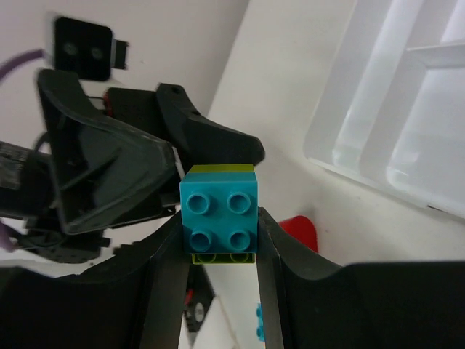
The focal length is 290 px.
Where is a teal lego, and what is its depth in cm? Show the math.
Position in the image: (219, 193)
Opposite edges: (182, 210), (257, 208)
Size in the image = √((257 - 182)² + (210 - 208)²) = 75 px
Real size ≈ 3.2 cm
Depth = focal length · real size / size in the image = 290 · 3.2 / 75 = 12.4 cm
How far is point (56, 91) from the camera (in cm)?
16.6
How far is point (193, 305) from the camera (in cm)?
50.3
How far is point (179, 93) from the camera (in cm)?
22.7
